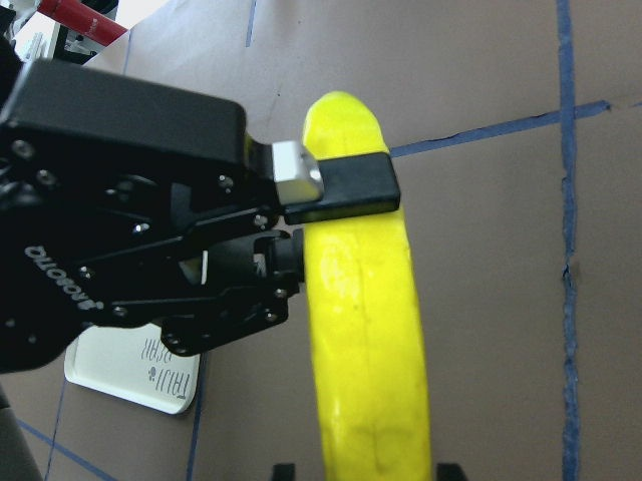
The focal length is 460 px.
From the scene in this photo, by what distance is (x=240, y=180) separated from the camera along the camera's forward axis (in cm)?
13.8

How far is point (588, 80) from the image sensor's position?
0.331 meters

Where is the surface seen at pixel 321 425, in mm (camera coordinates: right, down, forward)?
(0, 50, 124)

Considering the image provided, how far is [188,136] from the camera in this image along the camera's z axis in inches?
5.22

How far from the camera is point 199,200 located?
0.145 m

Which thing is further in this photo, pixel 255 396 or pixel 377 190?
pixel 255 396

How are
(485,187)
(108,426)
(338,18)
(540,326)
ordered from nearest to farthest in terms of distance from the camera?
1. (540,326)
2. (485,187)
3. (338,18)
4. (108,426)

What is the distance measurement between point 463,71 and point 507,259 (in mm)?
171

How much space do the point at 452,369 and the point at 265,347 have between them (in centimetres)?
21.3

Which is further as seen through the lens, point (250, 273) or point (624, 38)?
point (624, 38)

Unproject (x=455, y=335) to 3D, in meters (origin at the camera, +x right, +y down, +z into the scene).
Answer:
(0.103, 0.074, 0.357)

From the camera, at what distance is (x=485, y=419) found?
329mm

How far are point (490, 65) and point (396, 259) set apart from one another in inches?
12.50

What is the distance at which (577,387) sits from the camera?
0.972 feet

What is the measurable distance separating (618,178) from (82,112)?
31.6 centimetres

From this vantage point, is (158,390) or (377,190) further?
(158,390)

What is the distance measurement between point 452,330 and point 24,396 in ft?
2.995

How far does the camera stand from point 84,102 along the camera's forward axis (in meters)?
0.127

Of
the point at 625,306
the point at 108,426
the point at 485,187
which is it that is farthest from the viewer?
the point at 108,426

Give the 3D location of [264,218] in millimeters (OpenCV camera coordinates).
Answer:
(-19, -6, 149)

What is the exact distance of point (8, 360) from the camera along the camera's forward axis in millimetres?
170

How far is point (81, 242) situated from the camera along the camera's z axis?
0.487 ft

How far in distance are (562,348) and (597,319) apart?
0.095 ft
